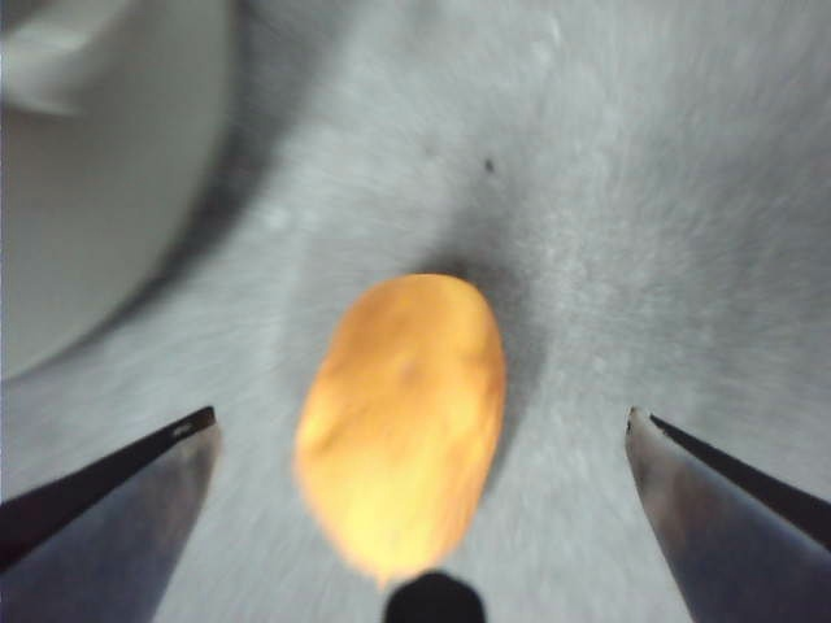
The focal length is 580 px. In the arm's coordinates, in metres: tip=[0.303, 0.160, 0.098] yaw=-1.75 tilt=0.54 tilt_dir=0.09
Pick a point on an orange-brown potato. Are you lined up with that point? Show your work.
Orange-brown potato: pixel (399, 427)
Where the gripper would land: (438, 419)
Error right in the image: about -0.011 m
Error up in the image: about -0.003 m
Image right, in the arm's axes = (cos(yaw), sin(yaw)) = (cos(-1.75), sin(-1.75)) = (-0.178, -0.984)
Image up, in the arm's axes = (-sin(yaw), cos(yaw)) = (0.984, -0.178)
Move = error right * image right + error up * image up = -0.011 * (-0.178, -0.984) + (-0.003) * (0.984, -0.178) = (-0.001, 0.011) m
New position = tip + move = (0.303, 0.160) + (-0.001, 0.011) = (0.302, 0.171) m
Length of the move = sqrt((-0.001)^2 + 0.011^2) = 0.011 m
Lined up (within 0.02 m)? 0.011 < 0.02, so yes
